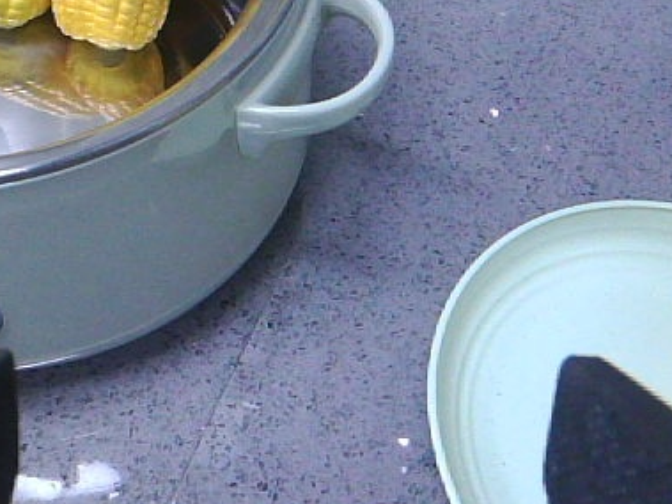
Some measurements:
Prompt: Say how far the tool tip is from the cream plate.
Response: Approximately 291 mm.

